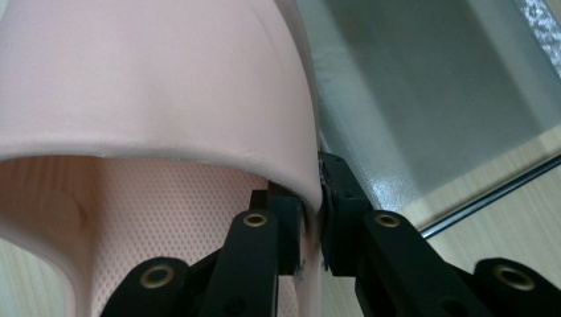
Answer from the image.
Along the viewing direction, how far away is the point at (x=380, y=74) (inches)?
Answer:
9.7 inches.
Looking at this photo, what's the depth of the point at (x=523, y=173) (inches)?
Answer:
9.7 inches.
From where this photo was taken, how far away is the point at (x=535, y=144) (inches)?
Answer:
9.9 inches.
Using depth, how far is the point at (x=523, y=173) from the point at (x=380, y=74) (inches)?
Answer:
6.0 inches.
Who's farther from the camera here, the point at (x=376, y=148) or the point at (x=334, y=263)?
Answer:
The point at (x=376, y=148).
